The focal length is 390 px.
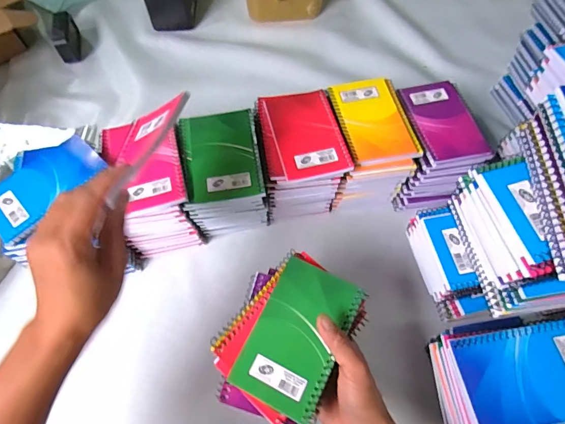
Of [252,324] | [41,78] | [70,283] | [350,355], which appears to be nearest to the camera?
[70,283]

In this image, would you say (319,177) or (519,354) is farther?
(319,177)

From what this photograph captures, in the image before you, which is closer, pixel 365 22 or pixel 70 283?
pixel 70 283

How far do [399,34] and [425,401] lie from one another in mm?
622

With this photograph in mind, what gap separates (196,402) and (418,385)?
0.262m

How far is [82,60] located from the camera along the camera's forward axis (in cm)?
71.7

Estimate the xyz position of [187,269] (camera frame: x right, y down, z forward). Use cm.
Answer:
(-12.9, 7.8, 52.9)

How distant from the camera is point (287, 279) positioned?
0.383m

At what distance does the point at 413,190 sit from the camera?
0.530 m

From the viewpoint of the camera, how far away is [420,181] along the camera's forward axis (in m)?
0.515

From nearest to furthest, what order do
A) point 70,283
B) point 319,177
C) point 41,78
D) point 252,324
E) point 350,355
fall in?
point 70,283
point 350,355
point 252,324
point 319,177
point 41,78

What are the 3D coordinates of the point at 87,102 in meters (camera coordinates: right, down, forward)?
(-0.340, -0.191, 0.680)

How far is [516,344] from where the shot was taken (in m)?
0.364

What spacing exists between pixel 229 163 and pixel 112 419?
1.047ft

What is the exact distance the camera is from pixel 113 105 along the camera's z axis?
2.216ft

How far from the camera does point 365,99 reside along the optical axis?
51.9cm

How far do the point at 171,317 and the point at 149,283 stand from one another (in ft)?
0.180

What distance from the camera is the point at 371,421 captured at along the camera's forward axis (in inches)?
12.87

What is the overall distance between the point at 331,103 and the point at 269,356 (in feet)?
1.064

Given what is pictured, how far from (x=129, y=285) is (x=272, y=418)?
0.259 meters

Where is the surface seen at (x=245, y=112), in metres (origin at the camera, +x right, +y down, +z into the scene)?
(-0.047, -0.127, 0.501)

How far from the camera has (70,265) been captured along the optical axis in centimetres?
26.8

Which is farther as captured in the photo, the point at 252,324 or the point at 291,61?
the point at 291,61
